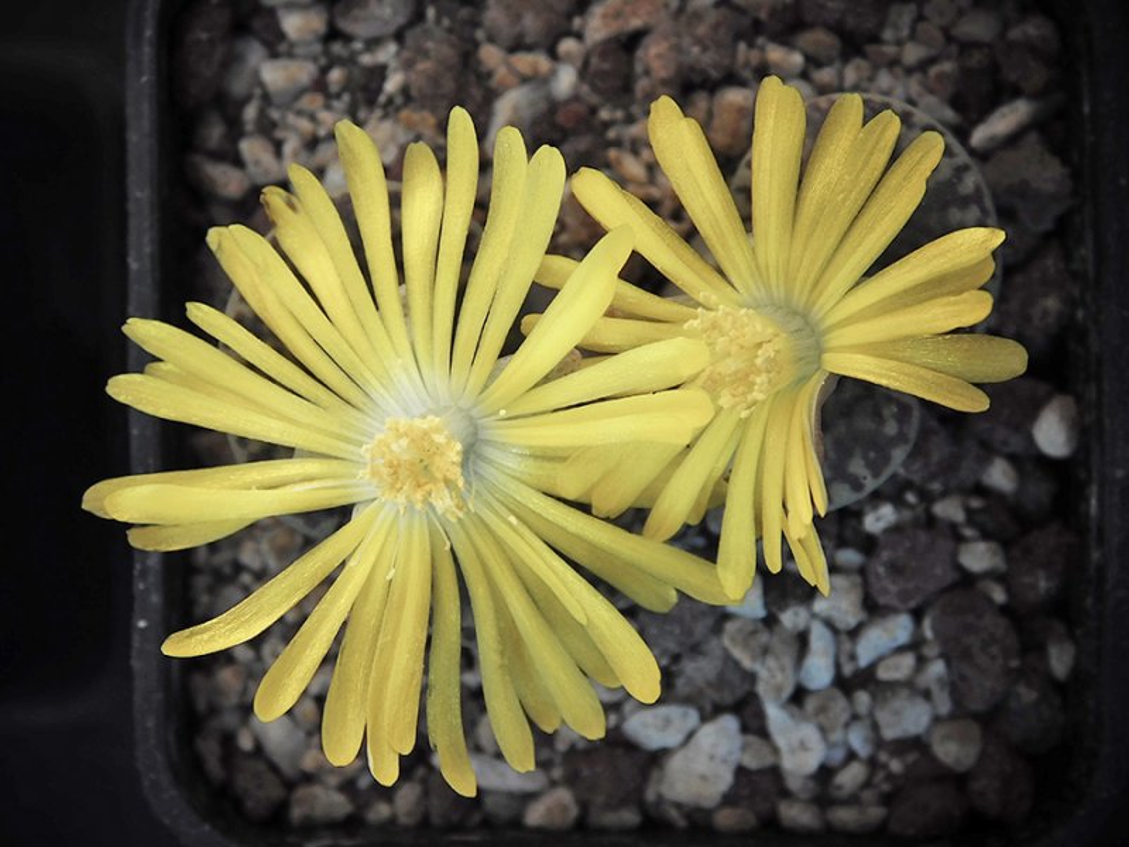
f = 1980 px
distant one of the yellow flower seen at x=417, y=453, the gray pebble seen at x=703, y=764: the gray pebble
the yellow flower seen at x=417, y=453 span across: 3.9 centimeters
